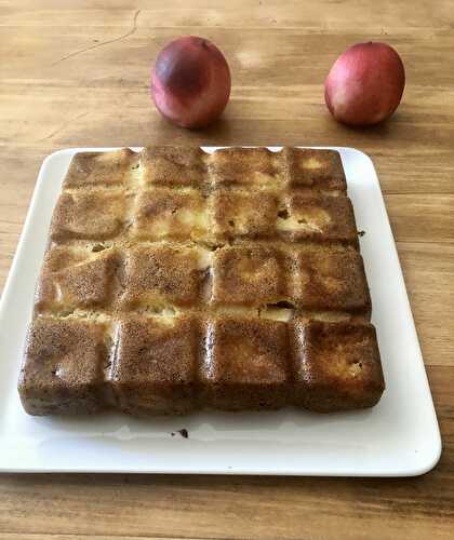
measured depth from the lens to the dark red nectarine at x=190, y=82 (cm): 70.0
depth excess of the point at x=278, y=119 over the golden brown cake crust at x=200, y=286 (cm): 19.3
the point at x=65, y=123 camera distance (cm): 74.7
